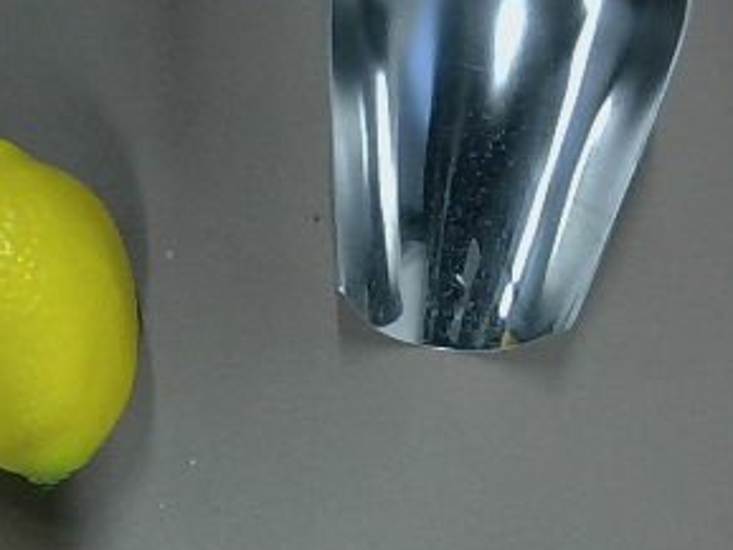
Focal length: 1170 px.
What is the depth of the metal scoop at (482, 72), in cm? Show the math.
Actual size ≈ 9.4 cm
Edge pixels: (333, 72), (670, 72)
Size in pixels = 670 - 333 = 337 px
Distance from the camera = focal length * actual size / size in pixels = 1170 * 9.4 / 337 = 32.6 cm
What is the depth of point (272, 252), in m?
0.361
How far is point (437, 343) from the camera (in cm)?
35.6
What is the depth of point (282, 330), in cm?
36.3
